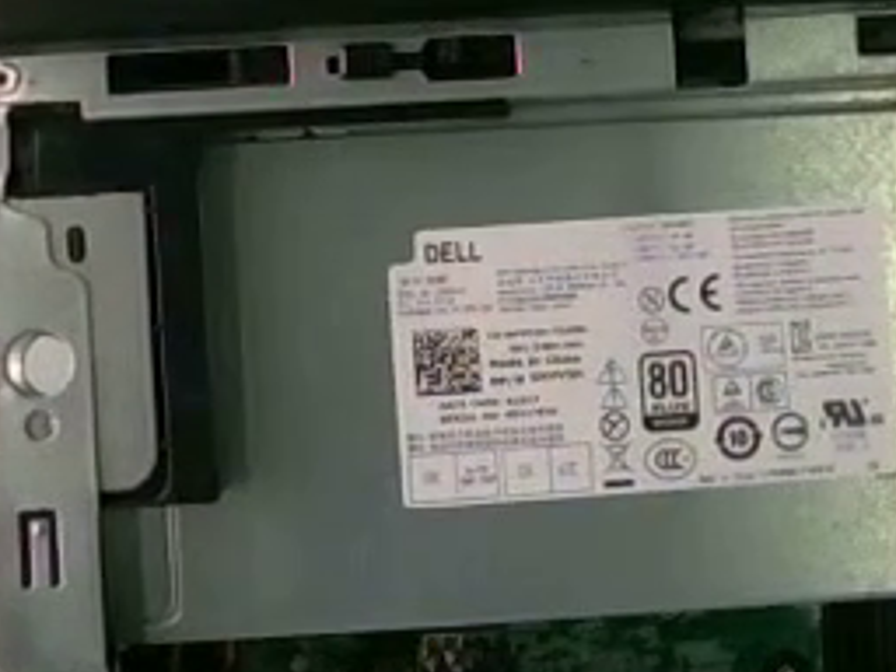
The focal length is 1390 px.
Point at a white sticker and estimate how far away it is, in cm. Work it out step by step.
Location: (656, 351)
Edges: (397, 371), (886, 339)
Apparent span = sqrt((886 - 397)^2 + (371 - 339)^2) = 490 px
True span ≈ 7.6 cm
Depth = focal length * true span / apparent span = 1390 * 7.6 / 490 = 21.6 cm
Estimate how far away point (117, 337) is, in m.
0.200
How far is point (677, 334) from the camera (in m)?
0.213
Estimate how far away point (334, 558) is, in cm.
21.1
